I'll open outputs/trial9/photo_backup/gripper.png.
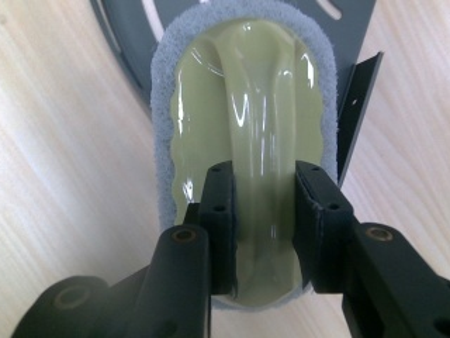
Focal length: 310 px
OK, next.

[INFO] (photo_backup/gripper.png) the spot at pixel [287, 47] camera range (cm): 9.3
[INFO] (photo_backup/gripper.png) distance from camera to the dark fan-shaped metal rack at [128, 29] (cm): 22.3
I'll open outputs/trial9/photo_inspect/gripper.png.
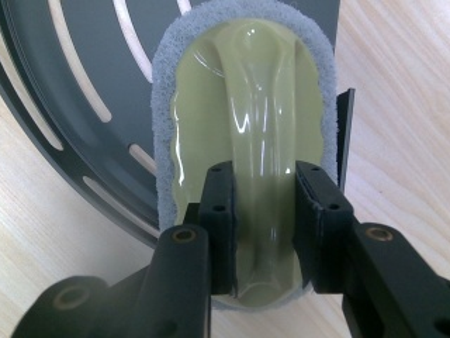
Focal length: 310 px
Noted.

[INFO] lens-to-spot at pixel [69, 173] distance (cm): 17.2
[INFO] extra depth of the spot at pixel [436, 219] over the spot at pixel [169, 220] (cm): 8.8
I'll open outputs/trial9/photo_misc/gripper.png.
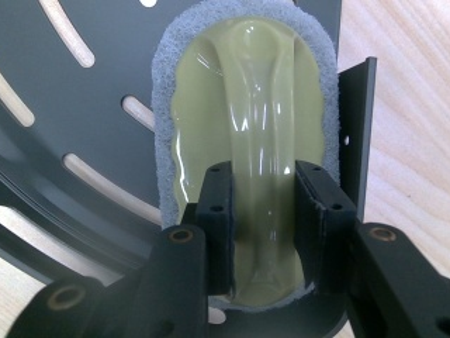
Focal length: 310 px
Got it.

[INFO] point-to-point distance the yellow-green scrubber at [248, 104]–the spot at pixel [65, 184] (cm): 10.9
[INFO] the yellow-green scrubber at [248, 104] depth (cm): 9.1
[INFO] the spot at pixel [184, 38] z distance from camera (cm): 10.7
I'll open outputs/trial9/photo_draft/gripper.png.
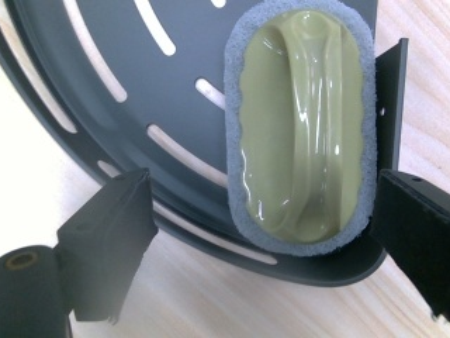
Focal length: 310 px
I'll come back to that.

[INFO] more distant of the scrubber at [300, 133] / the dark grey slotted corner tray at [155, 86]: dark grey slotted corner tray
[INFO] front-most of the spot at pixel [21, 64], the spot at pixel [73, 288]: spot at pixel [73, 288]
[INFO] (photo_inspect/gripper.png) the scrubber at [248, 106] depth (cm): 9.1
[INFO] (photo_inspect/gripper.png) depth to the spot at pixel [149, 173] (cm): 20.8
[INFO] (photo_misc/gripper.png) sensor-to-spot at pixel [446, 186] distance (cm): 16.2
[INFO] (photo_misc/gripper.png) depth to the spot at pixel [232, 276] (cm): 8.1
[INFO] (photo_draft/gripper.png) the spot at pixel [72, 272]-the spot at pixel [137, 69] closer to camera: spot at pixel [72, 272]
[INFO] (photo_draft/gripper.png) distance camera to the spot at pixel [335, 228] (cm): 14.4
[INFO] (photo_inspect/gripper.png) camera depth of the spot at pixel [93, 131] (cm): 20.4
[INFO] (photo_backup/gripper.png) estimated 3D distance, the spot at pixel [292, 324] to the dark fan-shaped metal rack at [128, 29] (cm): 27.5
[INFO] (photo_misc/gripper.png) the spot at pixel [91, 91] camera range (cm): 14.7
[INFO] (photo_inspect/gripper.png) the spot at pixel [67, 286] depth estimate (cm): 6.2
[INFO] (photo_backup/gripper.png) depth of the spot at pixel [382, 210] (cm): 25.7
